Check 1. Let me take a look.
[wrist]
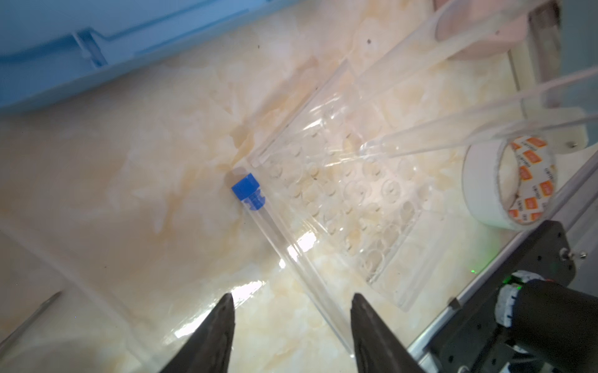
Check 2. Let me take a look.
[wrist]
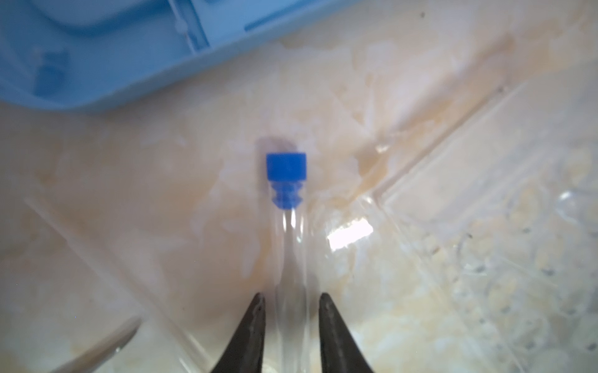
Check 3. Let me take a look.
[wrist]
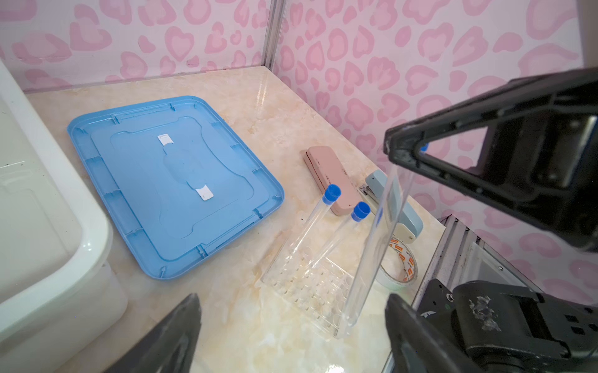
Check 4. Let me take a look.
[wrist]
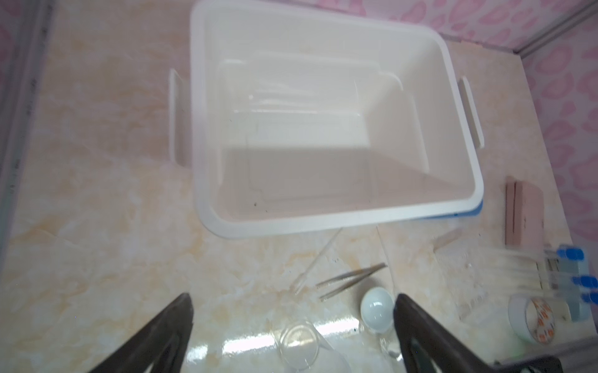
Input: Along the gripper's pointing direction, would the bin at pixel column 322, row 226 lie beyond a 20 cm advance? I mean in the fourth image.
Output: No.
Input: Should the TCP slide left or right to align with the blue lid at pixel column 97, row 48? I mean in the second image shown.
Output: Left.
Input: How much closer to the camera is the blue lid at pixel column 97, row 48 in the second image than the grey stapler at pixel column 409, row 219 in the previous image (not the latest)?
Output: 33.4 cm.
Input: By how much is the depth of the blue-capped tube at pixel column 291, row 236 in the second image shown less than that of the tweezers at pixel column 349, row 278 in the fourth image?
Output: 27.7 cm.
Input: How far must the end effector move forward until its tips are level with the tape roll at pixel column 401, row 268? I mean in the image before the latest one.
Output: 22.4 cm.
